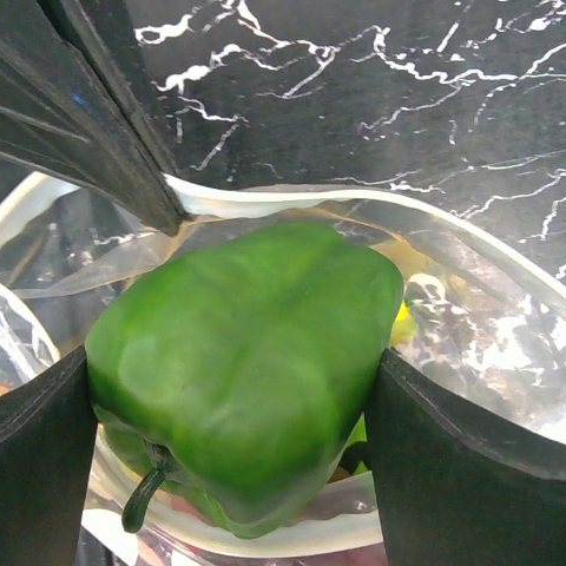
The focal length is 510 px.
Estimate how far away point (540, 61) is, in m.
0.266
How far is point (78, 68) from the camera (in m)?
0.124
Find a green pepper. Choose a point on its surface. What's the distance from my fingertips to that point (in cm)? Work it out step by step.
Where the fingertips would meet: pixel (234, 353), depth ~ 14.9 cm
Green pepper: pixel (235, 347), depth ~ 11.6 cm
Forward = object depth - fingertip depth = 11.6 - 14.9 = -3.3 cm
Right of the fingertips ~ 0.0 cm
Down from the fingertips ~ -0.6 cm
Straight-line distance = sqrt(forward**2 + right**2 + down**2) = sqrt((-3.3)**2 + 0.0**2 + (-0.6)**2) = 3.4 cm
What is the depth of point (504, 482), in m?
0.067
